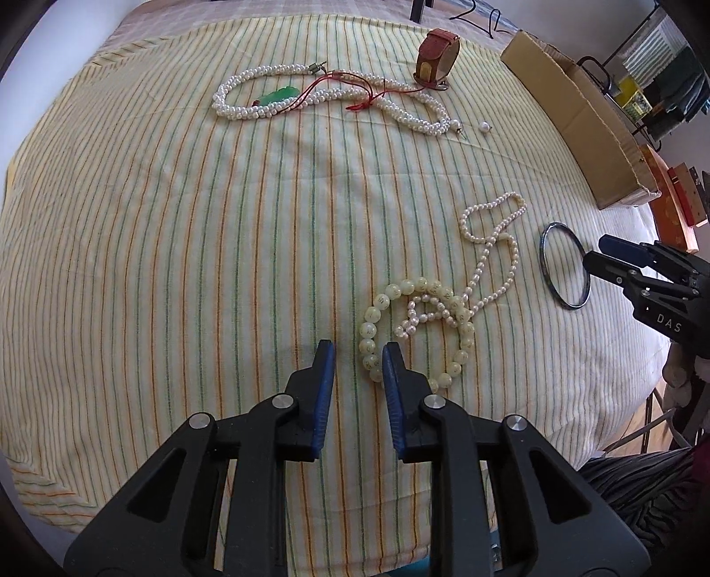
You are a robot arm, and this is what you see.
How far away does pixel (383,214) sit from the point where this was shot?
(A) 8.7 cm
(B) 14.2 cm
B
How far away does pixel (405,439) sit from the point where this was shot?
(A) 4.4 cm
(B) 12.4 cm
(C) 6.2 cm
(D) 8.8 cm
C
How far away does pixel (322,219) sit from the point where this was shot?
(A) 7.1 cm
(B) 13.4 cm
B
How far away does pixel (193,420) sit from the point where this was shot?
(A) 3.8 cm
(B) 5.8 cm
B
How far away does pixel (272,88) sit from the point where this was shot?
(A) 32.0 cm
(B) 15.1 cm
B
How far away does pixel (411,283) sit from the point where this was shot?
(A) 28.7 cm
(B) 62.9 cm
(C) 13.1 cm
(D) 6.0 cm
C
